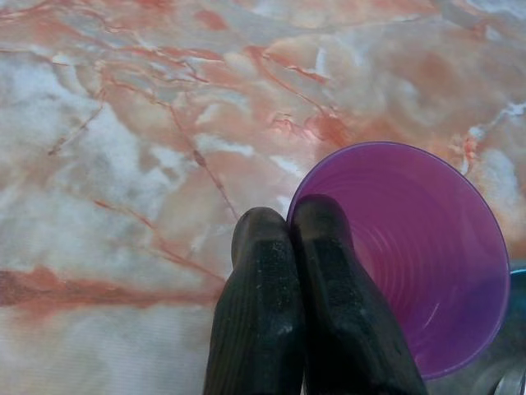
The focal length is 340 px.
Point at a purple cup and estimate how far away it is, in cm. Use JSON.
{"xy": [428, 239], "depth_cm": 13.4}
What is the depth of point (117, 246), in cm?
17.5
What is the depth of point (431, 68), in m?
0.288
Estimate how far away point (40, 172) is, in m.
0.185
